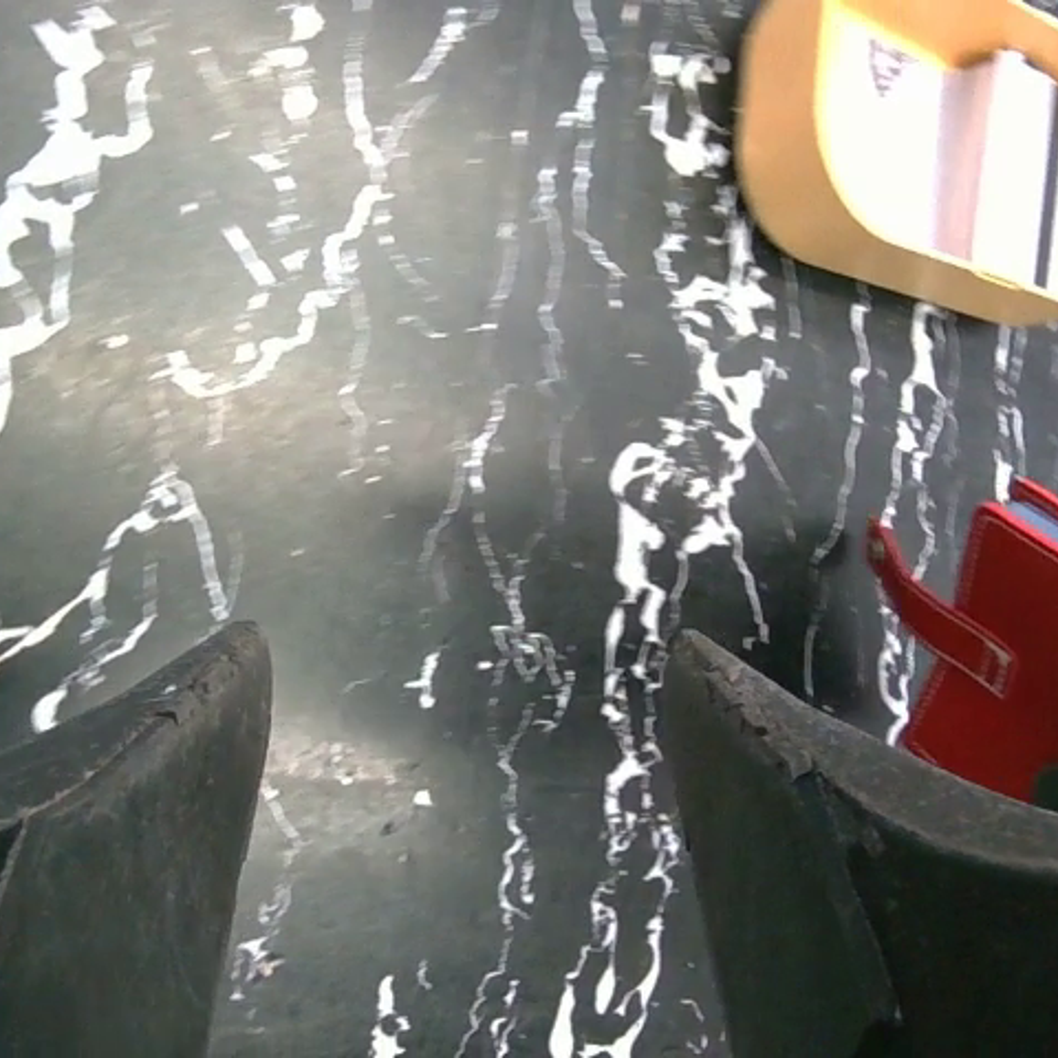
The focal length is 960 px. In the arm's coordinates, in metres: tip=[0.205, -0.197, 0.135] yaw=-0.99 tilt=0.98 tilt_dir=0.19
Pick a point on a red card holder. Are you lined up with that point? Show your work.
Red card holder: pixel (1056, 640)
Spot straight below the gripper: (245, 605)
Offset right in the image ~ 0.207 m
Offset up in the image ~ -0.010 m
Image right, in the arm's axes = (cos(yaw), sin(yaw)) = (cos(-0.99), sin(-0.99)) = (0.549, -0.836)
Image up, in the arm's axes = (-sin(yaw), cos(yaw)) = (0.836, 0.549)
Move = offset right * image right + offset up * image up = 0.207 * (0.549, -0.836) + (-0.010) * (0.836, 0.549) = (0.105, -0.179) m
New position = tip + move = (0.205, -0.197) + (0.105, -0.179) = (0.310, -0.376) m
Distance to move = sqrt(0.105**2 + (-0.179)**2) = 0.208 m
Lined up (within 0.02 m)? 0.208 >= 0.02, so no
